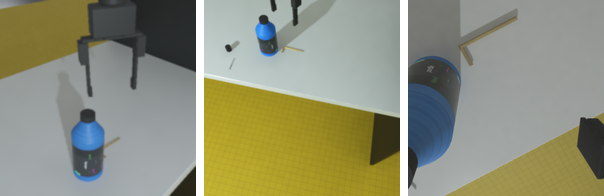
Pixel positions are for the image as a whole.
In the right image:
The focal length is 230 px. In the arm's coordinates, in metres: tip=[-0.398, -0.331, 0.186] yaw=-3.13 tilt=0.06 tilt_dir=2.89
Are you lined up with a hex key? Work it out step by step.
Hex key: at (482, 36)
Going straight down, the gripper lands at: (480, 51)
Error right in the image ~ 0.003 m
Error up in the image ~ 0.019 m
Image right, in the arm's axes = (cos(yaw), sin(yaw)) = (cos(-3.13), sin(-3.13)) = (-1.000, -0.012)
Image up, in the arm's axes = (-sin(yaw), cos(yaw)) = (0.012, -1.000)
Move = error right * image right + error up * image up = 0.003 * (-1.000, -0.012) + 0.019 * (0.012, -1.000) = (-0.003, -0.019) m
Goal = tip + move = (-0.398, -0.331) + (-0.003, -0.019) = (-0.401, -0.350) m
Length of the move = sqrt((-0.003)**2 + (-0.019)**2) = 0.019 m
Lined up (within 0.02 m)? 0.019 < 0.02, so yes
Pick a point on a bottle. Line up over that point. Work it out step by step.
Bottle: at (417, 119)
Going straight down, the gripper lands at: (480, 51)
Error right in the image ~ -0.046 m
Error up in the image ~ -0.018 m
Image right, in the arm's axes = (cos(yaw), sin(yaw)) = (cos(-3.13), sin(-3.13)) = (-1.000, -0.012)
Image up, in the arm's axes = (-sin(yaw), cos(yaw)) = (0.012, -1.000)
Move = error right * image right + error up * image up = -0.046 * (-1.000, -0.012) + (-0.018) * (0.012, -1.000) = (0.046, 0.019) m
Goal = tip + move = (-0.398, -0.331) + (0.046, 0.019) = (-0.352, -0.312) m
Length of the move = sqrt(0.046**2 + 0.019**2) = 0.050 m
Lined up before moving (within 0.02 m)? 0.050 >= 0.02, so no
